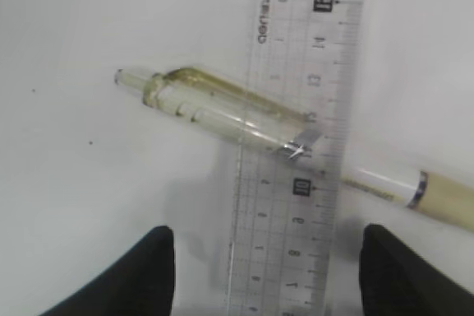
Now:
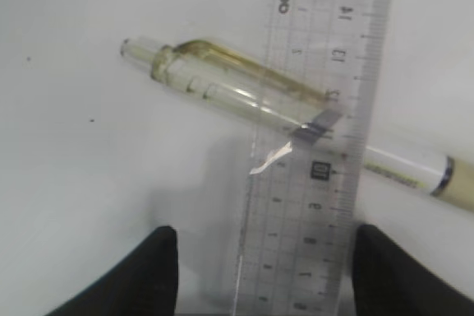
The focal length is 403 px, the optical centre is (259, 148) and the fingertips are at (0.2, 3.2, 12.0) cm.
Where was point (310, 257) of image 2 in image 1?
[295, 268]
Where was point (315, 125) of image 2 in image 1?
[296, 145]
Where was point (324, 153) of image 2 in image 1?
[305, 171]
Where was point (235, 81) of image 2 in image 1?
[220, 104]
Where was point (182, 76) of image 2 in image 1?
[172, 101]
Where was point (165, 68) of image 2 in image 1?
[156, 95]
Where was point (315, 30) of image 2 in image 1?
[291, 57]
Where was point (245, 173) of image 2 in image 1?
[232, 190]
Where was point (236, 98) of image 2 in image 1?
[221, 120]
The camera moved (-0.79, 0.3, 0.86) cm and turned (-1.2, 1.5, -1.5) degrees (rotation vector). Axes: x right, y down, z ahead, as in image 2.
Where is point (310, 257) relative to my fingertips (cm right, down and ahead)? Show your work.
In image 1: (295, 268)
Lens distortion: small
Without the rotation = (295, 268) rotated by (1.2, -1.5, 1.5) degrees = (281, 259)
Parallax in x = 281 - 310 = -29 px
Pixels from centre = 281 - 259 = 22 px
Depth = (focal length * move right - pixels from centre * move ahead) / parallax = (403 * (-0.79) - 22 * 0.86) / (-29) = (-318.37 - 18.92) / (-29) = -337.29 / (-29) = 11.6 cm
Right of the camera = (x - centre x) * depth / focal length = (310 - 259) * 11.6 / 403 = 1.5 cm
Down from the camera = (y - centre y) * depth / focal length = (257 - 148) * 11.6 / 403 = 3.1 cm
From the fingertips = (right, down, depth) - fingertips = (1.5, 3.1, 11.6) - (0.2, 3.2, 12.0) = (1.3, -0.1, -0.4) cm
Between the fingers? yes
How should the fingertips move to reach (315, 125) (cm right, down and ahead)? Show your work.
In image 1: (296, 145)
Lens distortion: small
Without the rotation = (296, 145) rotated by (1.2, -1.5, 1.5) degrees = (286, 137)
Parallax in x = 286 - 315 = -29 px
Pixels from centre = 286 - 259 = 27 px
Depth = (focal length * move right - pixels from centre * move ahead) / parallax = (403 * (-0.79) - 27 * 0.86) / (-29) = (-318.37 - 23.22) / (-29) = -341.59 / (-29) = 11.8 cm
Right of the camera = (x - centre x) * depth / focal length = (315 - 259) * 11.8 / 403 = 1.6 cm
Down from the camera = (y - centre y) * depth / focal length = (125 - 148) * 11.8 / 403 = -0.7 cm
From the fingertips = (right, down, depth) - fingertips = (1.6, -0.7, 11.8) - (0.2, 3.2, 12.0) = (1.4, -3.9, -0.2) cm
Between the fingers? no
